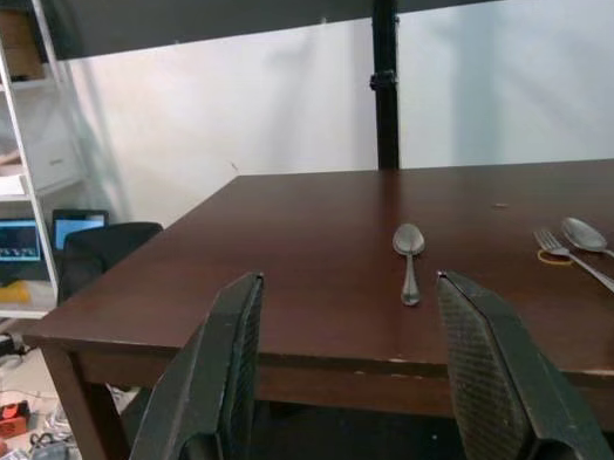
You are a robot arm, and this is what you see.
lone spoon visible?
Yes
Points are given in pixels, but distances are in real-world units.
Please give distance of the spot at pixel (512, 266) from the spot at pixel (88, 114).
Approx. 140.2 cm
